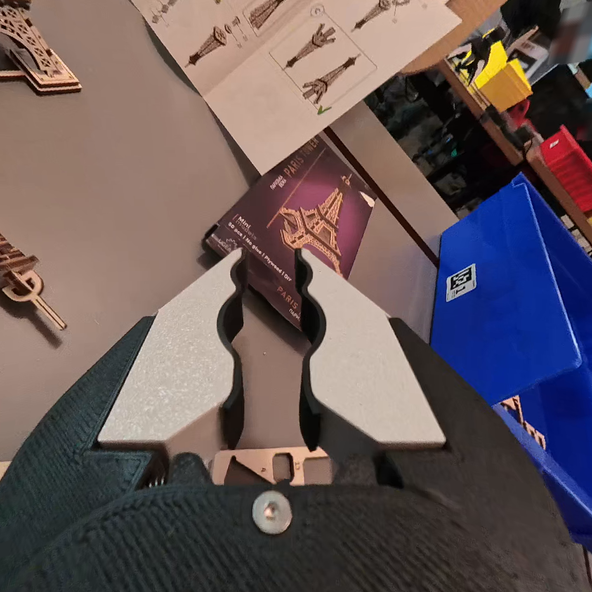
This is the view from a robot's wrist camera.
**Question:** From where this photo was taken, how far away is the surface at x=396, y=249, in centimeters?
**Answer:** 34.5 centimeters

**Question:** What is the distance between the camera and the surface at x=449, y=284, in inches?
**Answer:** 13.6 inches

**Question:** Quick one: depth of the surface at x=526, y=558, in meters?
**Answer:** 0.053 meters

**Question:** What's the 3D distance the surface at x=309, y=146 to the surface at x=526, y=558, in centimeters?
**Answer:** 29.2 centimeters

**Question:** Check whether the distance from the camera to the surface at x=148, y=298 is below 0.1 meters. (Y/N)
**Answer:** N

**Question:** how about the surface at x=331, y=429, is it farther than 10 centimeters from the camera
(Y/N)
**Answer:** N

